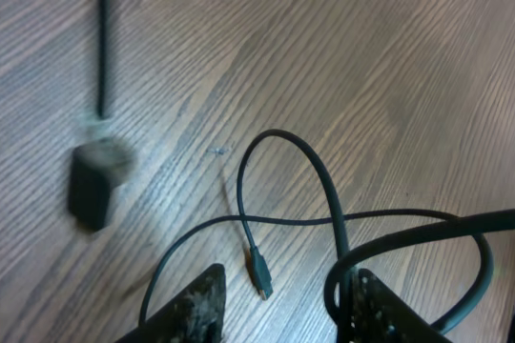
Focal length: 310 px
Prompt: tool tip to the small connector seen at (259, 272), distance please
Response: About 7.2 in

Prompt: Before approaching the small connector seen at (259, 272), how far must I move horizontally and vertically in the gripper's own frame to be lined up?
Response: 1.1 in to the left, 4.8 in down

